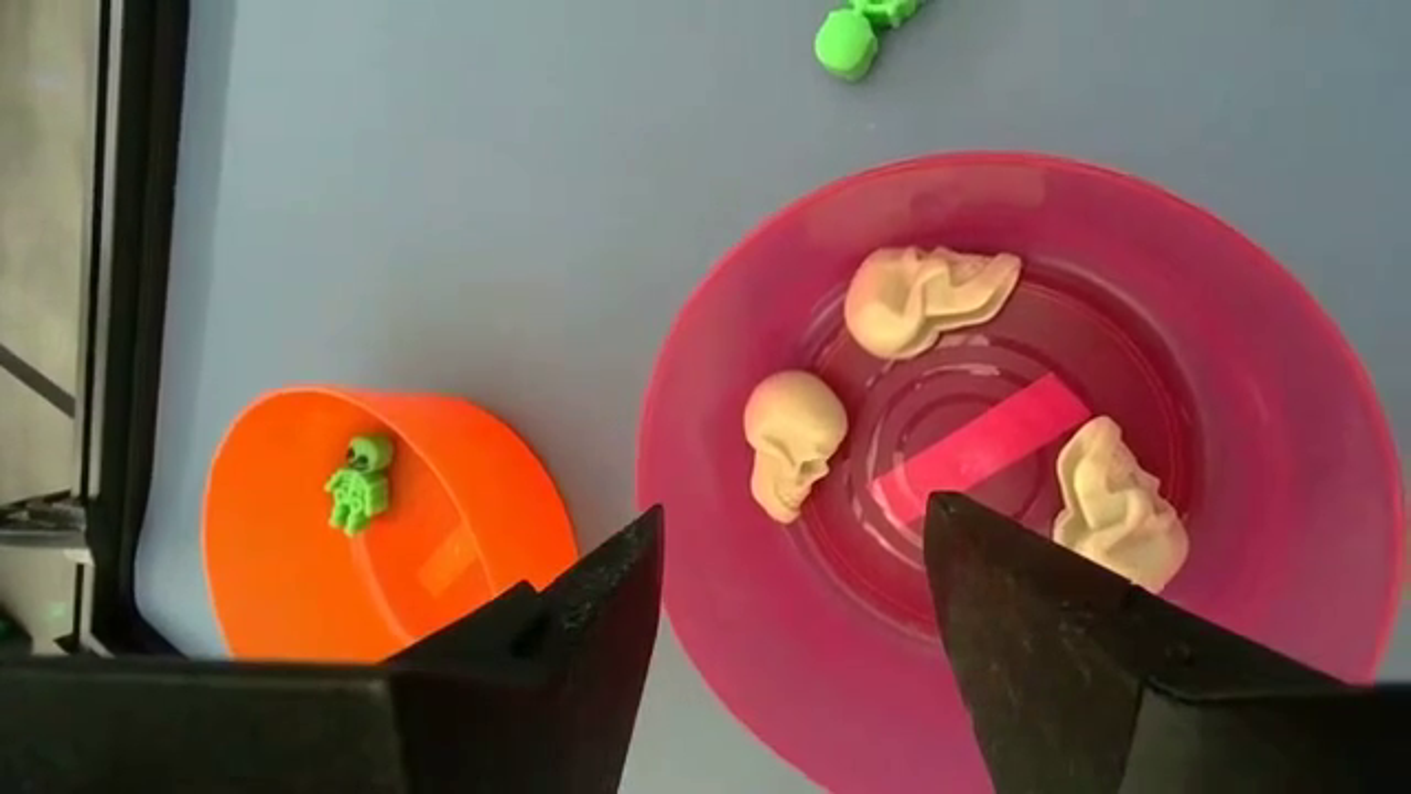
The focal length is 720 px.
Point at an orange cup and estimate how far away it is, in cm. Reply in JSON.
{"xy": [325, 596], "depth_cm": 23.8}
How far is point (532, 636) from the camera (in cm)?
6.4
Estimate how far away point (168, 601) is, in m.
0.318
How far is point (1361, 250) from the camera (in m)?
0.124
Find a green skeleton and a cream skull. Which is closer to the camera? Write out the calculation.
Green skeleton: pixel (360, 492), depth: about 22.8 cm
Cream skull: pixel (796, 417), depth: about 15.6 cm
Compare the depths: 15.6 < 22.8
Answer: cream skull
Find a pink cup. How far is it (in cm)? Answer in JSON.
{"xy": [1158, 318], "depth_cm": 13.2}
